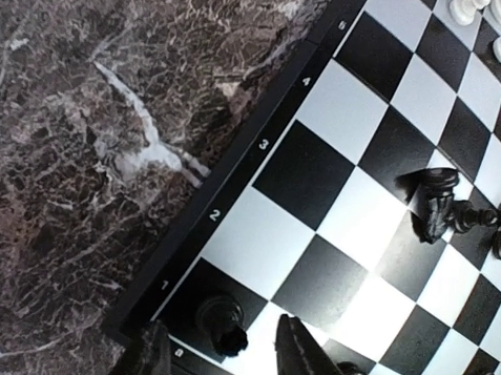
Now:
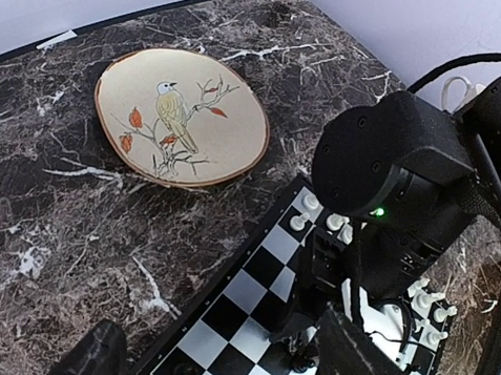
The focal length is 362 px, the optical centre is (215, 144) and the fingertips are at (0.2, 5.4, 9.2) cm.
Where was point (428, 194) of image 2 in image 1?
out of view
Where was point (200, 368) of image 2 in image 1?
[254, 300]
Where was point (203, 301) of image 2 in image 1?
[254, 144]
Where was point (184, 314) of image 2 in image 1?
[215, 176]
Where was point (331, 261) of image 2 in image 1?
out of view
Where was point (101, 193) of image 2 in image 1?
out of view
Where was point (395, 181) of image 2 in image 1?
out of view
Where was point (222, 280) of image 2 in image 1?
[293, 90]
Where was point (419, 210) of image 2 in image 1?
out of view
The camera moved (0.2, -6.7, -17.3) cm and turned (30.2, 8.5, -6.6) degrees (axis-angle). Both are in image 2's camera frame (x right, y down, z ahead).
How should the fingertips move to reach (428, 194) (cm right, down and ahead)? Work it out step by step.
In image 1: out of view, so can't triangulate
Estimated depth ≈ 16.4 cm
Right of the camera ≈ 11.1 cm
Down from the camera ≈ 2.6 cm
From the fingertips = (right, down, depth) - fingertips = (11.1, 2.6, 16.4) - (0.2, 5.4, 9.2) = (10.9, -2.8, 7.2) cm
Between the fingers? no
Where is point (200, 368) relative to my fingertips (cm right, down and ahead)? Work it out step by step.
In image 1: (254, 300)
Lens distortion: too large to triangulate
Estimated depth ≈ 25.4 cm
Right of the camera ≈ -1.2 cm
Down from the camera ≈ 18.1 cm
From the fingertips = (right, down, depth) - fingertips = (-1.2, 18.1, 25.4) - (0.2, 5.4, 9.2) = (-1.4, 12.7, 16.2) cm
Between the fingers? no
